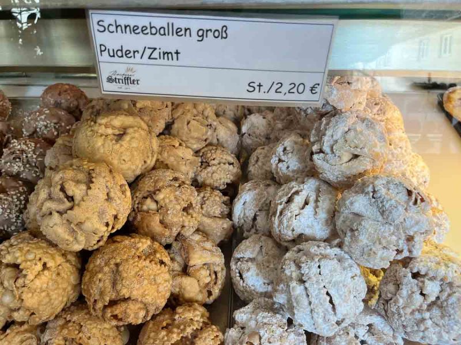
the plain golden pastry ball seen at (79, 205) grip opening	9 cm
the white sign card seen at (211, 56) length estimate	18 cm
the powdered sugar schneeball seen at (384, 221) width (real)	8 cm
